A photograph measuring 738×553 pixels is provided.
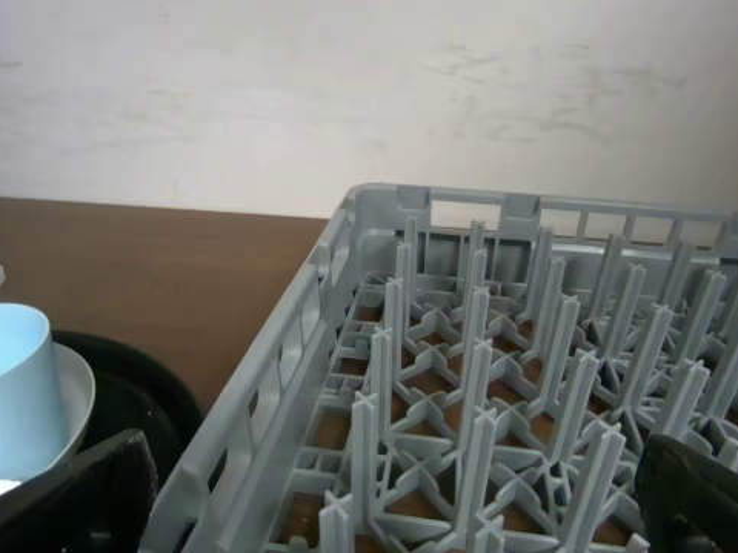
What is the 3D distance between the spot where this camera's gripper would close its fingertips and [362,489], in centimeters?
17.4

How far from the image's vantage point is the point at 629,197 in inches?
22.12

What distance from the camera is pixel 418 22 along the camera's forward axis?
20.20 inches

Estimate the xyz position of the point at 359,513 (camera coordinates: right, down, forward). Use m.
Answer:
(-0.005, 0.120, 0.252)

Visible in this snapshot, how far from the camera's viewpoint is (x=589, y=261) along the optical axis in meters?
0.441

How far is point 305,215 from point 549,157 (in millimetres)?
302

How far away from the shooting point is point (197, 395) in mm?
358

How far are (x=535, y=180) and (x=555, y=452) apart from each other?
0.367 metres

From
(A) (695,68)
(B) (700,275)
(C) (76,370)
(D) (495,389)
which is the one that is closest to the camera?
(C) (76,370)

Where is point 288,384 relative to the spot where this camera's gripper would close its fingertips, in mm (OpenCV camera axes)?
(-47, 24, 176)

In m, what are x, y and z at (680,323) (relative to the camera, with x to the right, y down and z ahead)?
(0.256, 0.039, 0.398)

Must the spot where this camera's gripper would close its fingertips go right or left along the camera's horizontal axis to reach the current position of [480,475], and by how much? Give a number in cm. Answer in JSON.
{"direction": "right", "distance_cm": 4.8}

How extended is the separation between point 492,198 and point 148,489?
38.5cm

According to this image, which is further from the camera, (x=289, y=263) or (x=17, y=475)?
(x=289, y=263)

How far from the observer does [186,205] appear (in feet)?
2.154

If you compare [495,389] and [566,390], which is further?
[495,389]

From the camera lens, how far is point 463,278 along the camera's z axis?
1.519 ft

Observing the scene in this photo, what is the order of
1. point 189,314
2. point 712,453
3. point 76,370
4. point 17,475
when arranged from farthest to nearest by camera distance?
1. point 189,314
2. point 76,370
3. point 712,453
4. point 17,475

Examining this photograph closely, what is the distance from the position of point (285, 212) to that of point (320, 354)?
34.6 centimetres

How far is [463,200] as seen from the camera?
44.0 cm

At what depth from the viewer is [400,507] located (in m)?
0.265

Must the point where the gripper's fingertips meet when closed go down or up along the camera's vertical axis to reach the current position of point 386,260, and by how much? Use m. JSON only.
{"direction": "up", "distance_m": 0.050}

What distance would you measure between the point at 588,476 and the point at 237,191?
53.2 centimetres

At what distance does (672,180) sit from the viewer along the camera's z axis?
0.545 m

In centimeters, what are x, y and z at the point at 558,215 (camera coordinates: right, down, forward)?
(18.4, -5.9, 47.4)

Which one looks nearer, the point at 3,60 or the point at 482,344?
the point at 482,344

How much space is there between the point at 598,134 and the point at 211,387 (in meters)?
0.467
